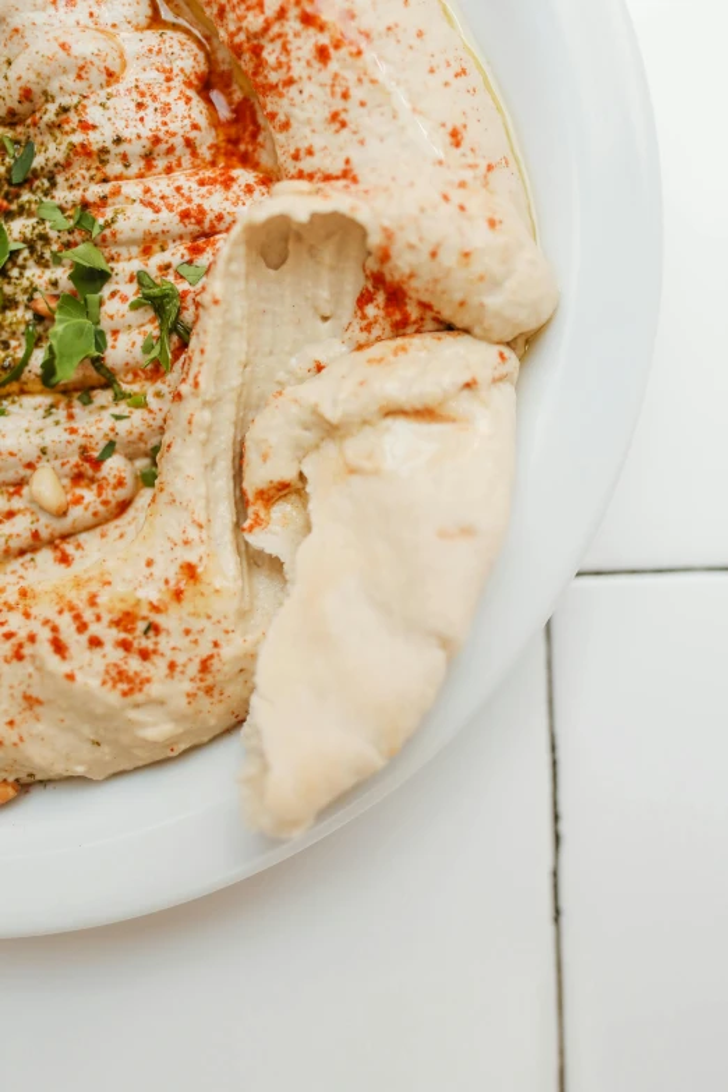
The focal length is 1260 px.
1. What's the real length of the fresh parsley garnish at x=163, y=315, longest dimension? Round it.
2 centimeters
2. Can I get the width of the fresh parsley garnish at x=163, y=315? Round it.
1 centimeter
3. the depth at the fresh parsley garnish at x=163, y=315? Round it.
26 centimeters
